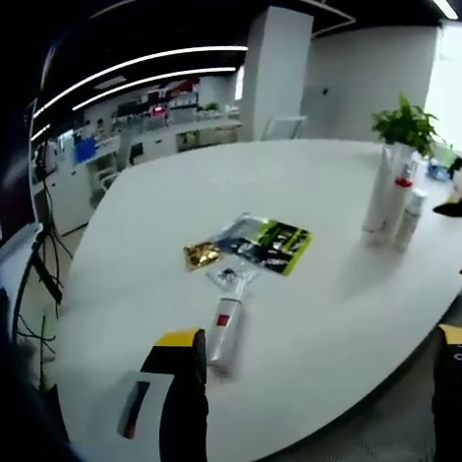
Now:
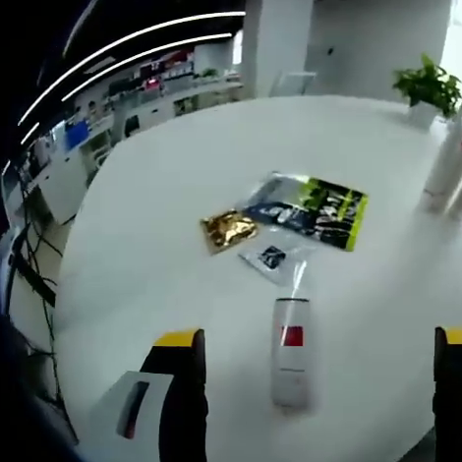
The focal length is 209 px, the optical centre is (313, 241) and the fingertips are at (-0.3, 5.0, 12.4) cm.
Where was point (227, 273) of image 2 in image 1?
[196, 286]
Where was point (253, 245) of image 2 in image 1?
[217, 267]
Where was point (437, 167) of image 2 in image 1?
[371, 207]
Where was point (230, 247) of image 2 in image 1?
[202, 267]
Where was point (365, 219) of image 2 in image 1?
[305, 252]
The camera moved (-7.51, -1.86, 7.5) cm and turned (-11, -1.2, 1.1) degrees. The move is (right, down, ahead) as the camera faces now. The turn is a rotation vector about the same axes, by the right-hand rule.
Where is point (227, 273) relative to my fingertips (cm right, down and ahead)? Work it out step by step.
Match in image 1: (196, 286)
Lens distortion: too large to triangulate
Depth by eye ≈ 19.8 cm
Right of the camera ≈ -8.7 cm
Down from the camera ≈ 3.2 cm
Offset = (right, down, depth) - fingertips = (-8.7, 3.2, 19.8) - (-0.3, 5.0, 12.4) = (-8.4, -1.8, 7.4) cm
Between the fingers? no
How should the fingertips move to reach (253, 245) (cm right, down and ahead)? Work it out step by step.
Match in image 1: (217, 267)
Lens distortion: too large to triangulate
Depth by eye ≈ 22.5 cm
Right of the camera ≈ -6.7 cm
Down from the camera ≈ 0.4 cm
Offset = (right, down, depth) - fingertips = (-6.7, 0.4, 22.5) - (-0.3, 5.0, 12.4) = (-6.4, -4.6, 10.1) cm
Between the fingers? no
